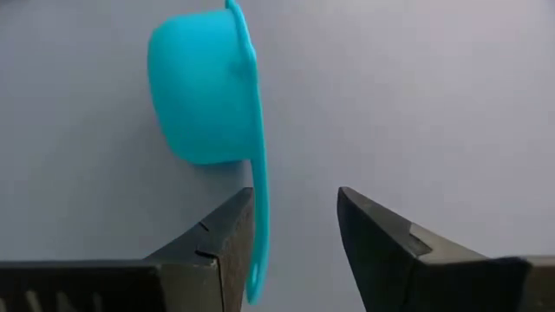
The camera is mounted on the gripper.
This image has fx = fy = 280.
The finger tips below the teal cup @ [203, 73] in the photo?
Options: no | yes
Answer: yes
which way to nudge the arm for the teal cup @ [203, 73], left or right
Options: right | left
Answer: left
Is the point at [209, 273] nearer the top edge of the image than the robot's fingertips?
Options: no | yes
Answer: no
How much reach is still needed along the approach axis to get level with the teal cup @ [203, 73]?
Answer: 14 millimeters
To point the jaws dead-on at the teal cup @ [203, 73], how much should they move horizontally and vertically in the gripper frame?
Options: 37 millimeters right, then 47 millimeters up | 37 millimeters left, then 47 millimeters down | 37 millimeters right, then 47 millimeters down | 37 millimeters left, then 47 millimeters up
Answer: 37 millimeters left, then 47 millimeters up
